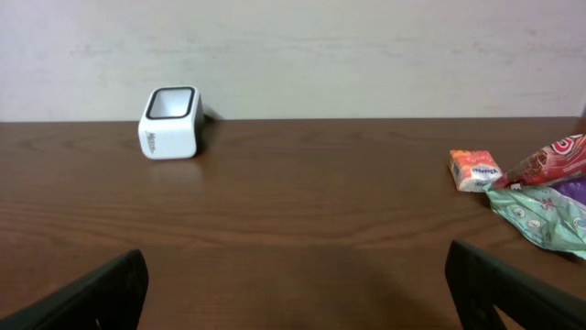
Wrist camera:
What lateral offset do the fingertips have to make up to be aligned with the pale green packet? I need it in m. Digits only. Use signs: + is right.
+0.269
How far from the tips of my gripper is the brown-and-red chocolate bar? I need it in m. Digits only.
0.366
